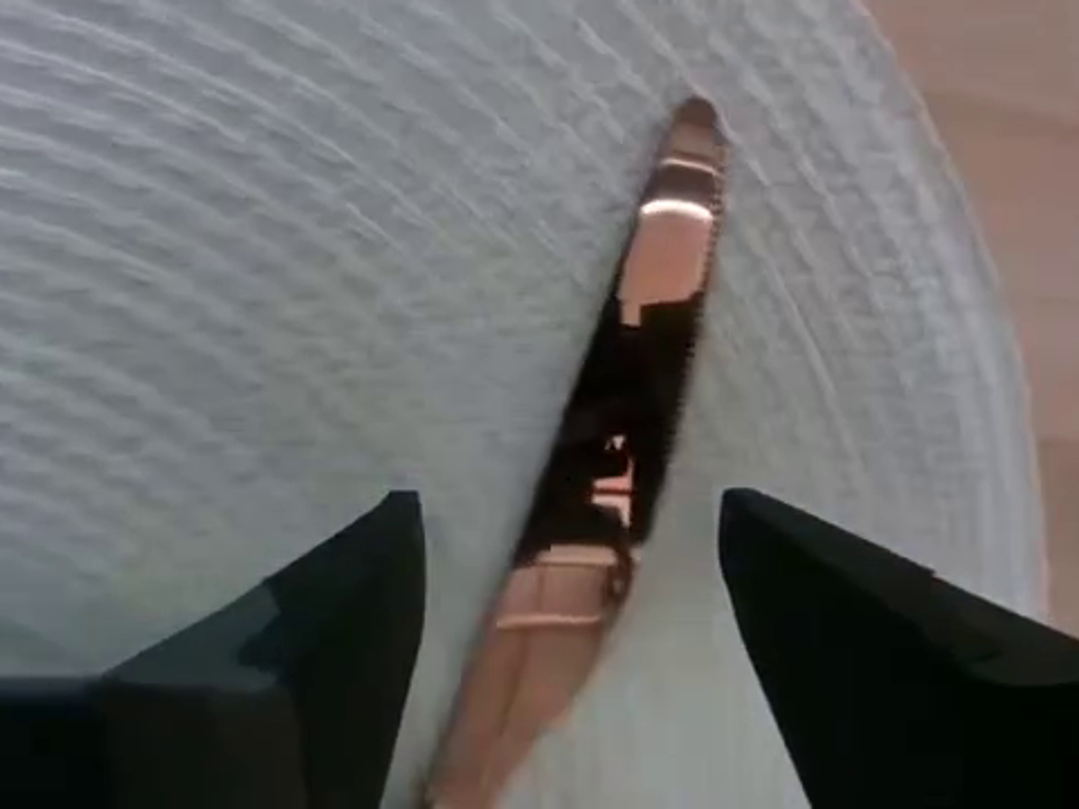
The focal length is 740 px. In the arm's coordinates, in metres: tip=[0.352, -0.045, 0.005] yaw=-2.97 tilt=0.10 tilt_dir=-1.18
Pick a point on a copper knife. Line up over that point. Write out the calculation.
Copper knife: pixel (628, 428)
Where the gripper would land: (599, 508)
Offset right in the picture ≈ 0.004 m
Offset up in the picture ≈ 0.013 m
Picture right, in the arm's axes = (cos(yaw), sin(yaw)) = (cos(-2.97), sin(-2.97)) = (-0.985, -0.171)
Picture up, in the arm's axes = (-sin(yaw), cos(yaw)) = (0.171, -0.985)
Move = offset right · picture right + offset up · picture up = 0.004 · (-0.985, -0.171) + 0.013 · (0.171, -0.985) = (-0.002, -0.013) m
New position = tip + move = (0.352, -0.045) + (-0.002, -0.013) = (0.350, -0.058) m
Length of the move = √((-0.002)² + (-0.013)²) = 0.013 m
Lined up before moving (within 0.02 m)? 0.013 < 0.02, so yes
